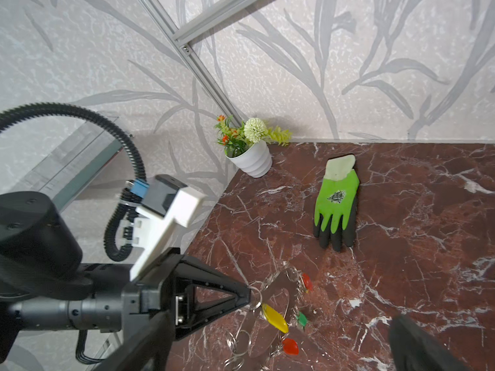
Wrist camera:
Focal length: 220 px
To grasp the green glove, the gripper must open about 3.8 inches.
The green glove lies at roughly 20.2 inches from the camera.
